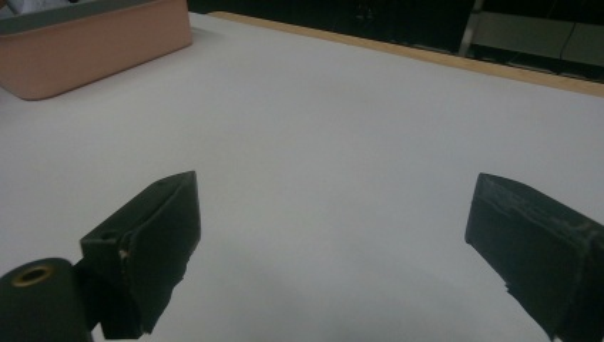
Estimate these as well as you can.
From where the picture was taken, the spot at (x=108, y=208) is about 22.9 centimetres away.
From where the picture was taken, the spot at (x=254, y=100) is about 34.8 centimetres away.
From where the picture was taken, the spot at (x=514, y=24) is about 135.7 centimetres away.
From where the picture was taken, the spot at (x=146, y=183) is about 24.9 centimetres away.
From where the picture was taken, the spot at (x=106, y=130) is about 31.0 centimetres away.
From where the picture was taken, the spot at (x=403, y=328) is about 16.1 centimetres away.
